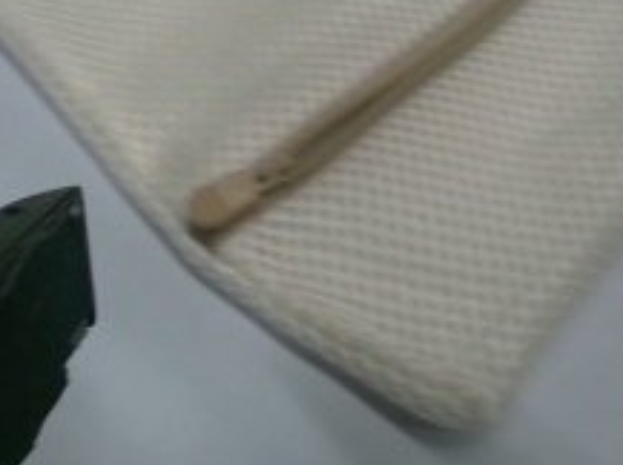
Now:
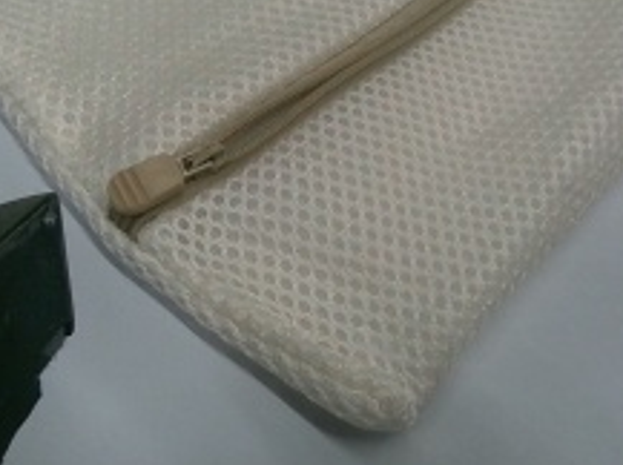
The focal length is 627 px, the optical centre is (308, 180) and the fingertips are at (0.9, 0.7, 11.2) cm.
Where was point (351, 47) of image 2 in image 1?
[411, 55]
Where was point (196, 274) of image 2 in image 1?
[276, 283]
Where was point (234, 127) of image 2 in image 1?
[303, 140]
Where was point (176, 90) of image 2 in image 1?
[244, 107]
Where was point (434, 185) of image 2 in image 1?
[502, 186]
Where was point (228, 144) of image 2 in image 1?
[299, 158]
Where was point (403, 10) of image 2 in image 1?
[459, 15]
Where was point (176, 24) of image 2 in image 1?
[238, 43]
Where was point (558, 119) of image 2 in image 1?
out of view
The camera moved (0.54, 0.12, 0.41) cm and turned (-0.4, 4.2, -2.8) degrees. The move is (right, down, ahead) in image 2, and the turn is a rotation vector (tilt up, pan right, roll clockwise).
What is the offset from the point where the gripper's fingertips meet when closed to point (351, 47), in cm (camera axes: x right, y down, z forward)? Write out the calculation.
In image 1: (411, 55)
Lens distortion: small
Without the rotation = (411, 55) rotated by (0.4, -4.2, 2.8) degrees = (370, 56)
Shift in x = 370 - 351 = 19 px
Pixels from centre = 370 - 308 = 62 px
Depth = (focal length · move right - pixels from centre · move ahead) / shift = (627 · 0.54 - 62 · 0.41) / 19 = (338.58 - 25.42) / 19 = 313.16 / 19 = 16.5 cm
Right of the camera = (x - centre x) · depth / focal length = (351 - 308) · 16.5 / 627 = 1.1 cm
Down from the camera = (y - centre y) · depth / focal length = (47 - 180) · 16.5 / 627 = -3.5 cm
Offset = (right, down, depth) - fingertips = (1.1, -3.5, 16.5) - (0.9, 0.7, 11.2) = (0.2, -4.2, 5.3) cm
Between the fingers? no
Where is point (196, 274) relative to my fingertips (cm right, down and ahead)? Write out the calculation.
In image 1: (276, 283)
Lens distortion: small
Without the rotation = (276, 283) rotated by (0.4, -4.2, 2.8) degrees = (225, 276)
Shift in x = 225 - 196 = 29 px
Pixels from centre = 225 - 308 = -83 px
Depth = (focal length · move right - pixels from centre · move ahead) / shift = (627 · 0.54 - (-83) · 0.41) / 29 = (338.58 - (-34.03)) / 29 = 372.61 / 29 = 12.8 cm
Right of the camera = (x - centre x) · depth / focal length = (196 - 308) · 12.8 / 627 = -2.3 cm
Down from the camera = (y - centre y) · depth / focal length = (274 - 180) · 12.8 / 627 = 1.9 cm
Offset = (right, down, depth) - fingertips = (-2.3, 1.9, 12.8) - (0.9, 0.7, 11.2) = (-3.2, 1.2, 1.6) cm
Between the fingers? maybe
